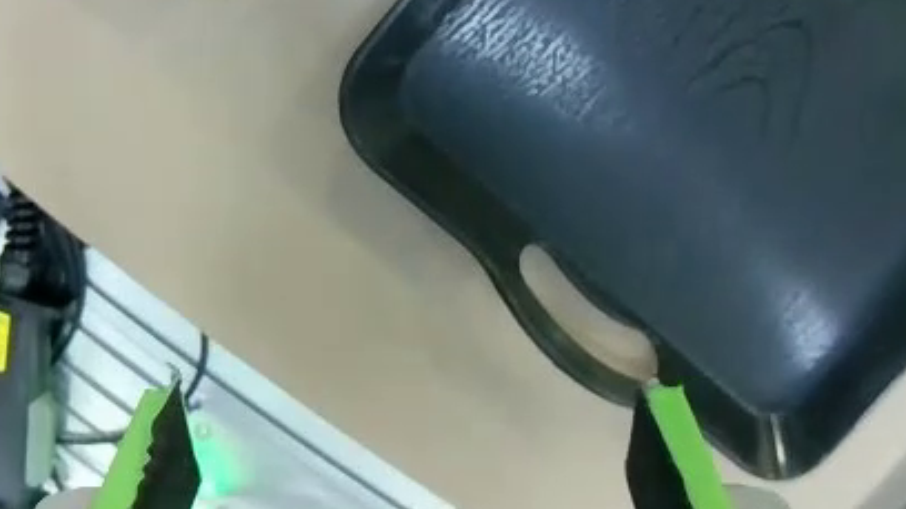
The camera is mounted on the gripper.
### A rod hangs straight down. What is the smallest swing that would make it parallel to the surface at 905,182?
Approximately 89 degrees.

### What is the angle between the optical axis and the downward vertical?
Approximately 20 degrees.

